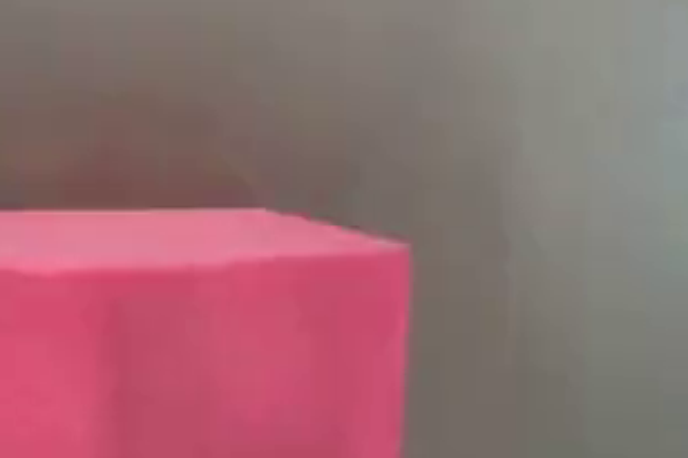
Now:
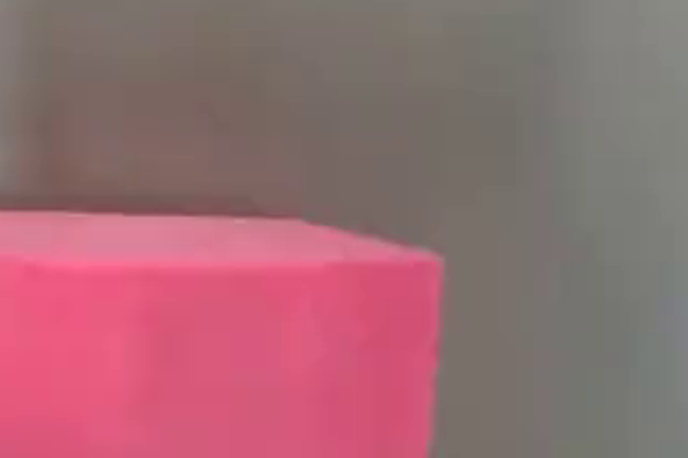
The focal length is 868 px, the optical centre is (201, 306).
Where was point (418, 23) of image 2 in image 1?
out of view
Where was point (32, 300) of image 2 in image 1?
moved
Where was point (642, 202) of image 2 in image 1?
out of view
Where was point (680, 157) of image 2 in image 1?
out of view
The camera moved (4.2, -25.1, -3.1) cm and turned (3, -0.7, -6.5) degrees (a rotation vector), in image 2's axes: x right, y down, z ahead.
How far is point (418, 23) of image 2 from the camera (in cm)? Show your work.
Same point in image 1: out of view, so can't triangulate
Depth by eye ≈ 15.6 cm
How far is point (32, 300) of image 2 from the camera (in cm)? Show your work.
Same point in image 1: it moved, so can't triangulate
Depth by eye ≈ 9.2 cm
